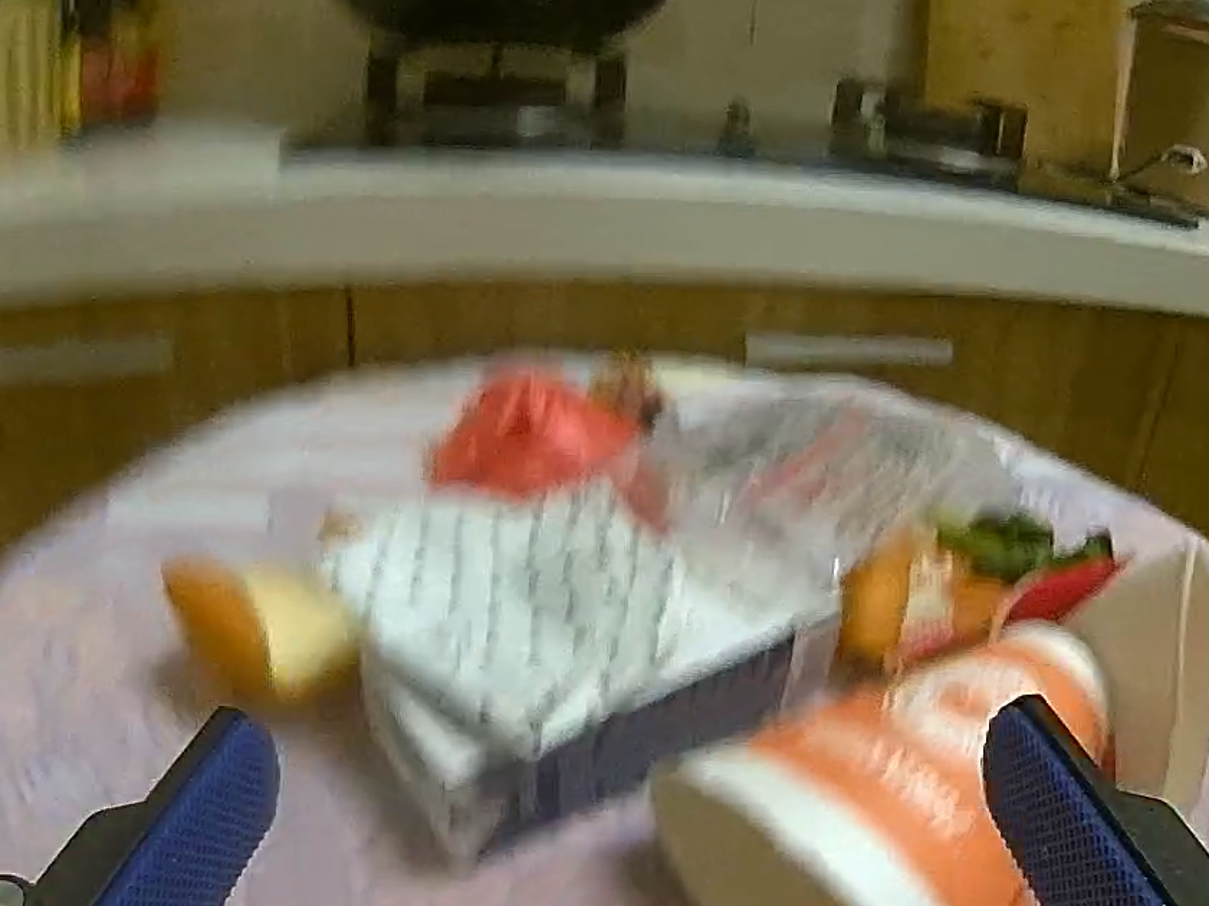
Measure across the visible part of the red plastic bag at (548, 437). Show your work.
True size ≈ 5.8 cm
Edges: (456, 423), (625, 450)
Apparent size = sqrt((625 - 456)^2 + (450 - 423)^2) = 171 px
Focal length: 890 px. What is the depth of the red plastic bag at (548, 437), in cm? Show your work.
Distance from the camera = focal length * true size / apparent size = 890 * 5.8 / 171 = 30.2 cm
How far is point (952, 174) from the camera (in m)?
0.62
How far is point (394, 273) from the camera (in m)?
0.46
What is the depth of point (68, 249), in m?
0.41
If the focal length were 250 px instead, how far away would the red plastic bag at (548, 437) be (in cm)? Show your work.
Distance from the camera = focal length * true size / apparent size = 250 * 5.8 / 171 = 8.5 cm
